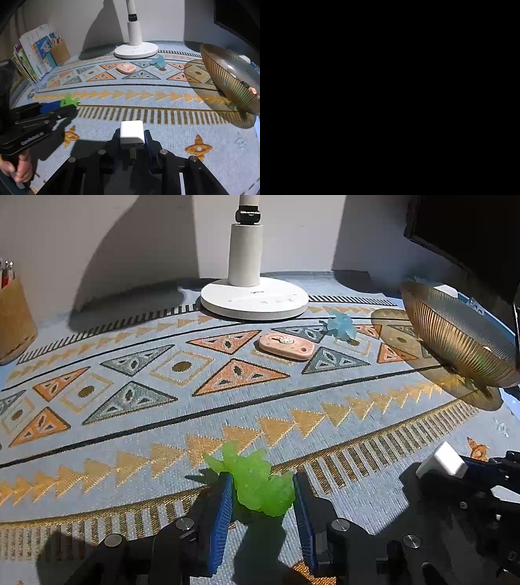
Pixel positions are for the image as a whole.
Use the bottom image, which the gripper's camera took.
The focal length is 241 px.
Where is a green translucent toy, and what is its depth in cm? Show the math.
Location: (260, 483)
Opposite edges: (236, 497), (265, 459)
Size in the image = √((265 − 236)² + (497 − 459)²) = 48 px
Physical size ≈ 2.5 cm
Distance from the camera = focal length × physical size ÷ size in the image = 241 × 2.5 ÷ 48 = 12.6 cm
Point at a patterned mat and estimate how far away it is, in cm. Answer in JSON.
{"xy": [115, 407], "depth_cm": 17.5}
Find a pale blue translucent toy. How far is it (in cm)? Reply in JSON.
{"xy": [340, 325], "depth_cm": 26.2}
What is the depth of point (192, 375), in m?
0.21
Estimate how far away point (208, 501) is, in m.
0.10
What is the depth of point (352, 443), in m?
0.17
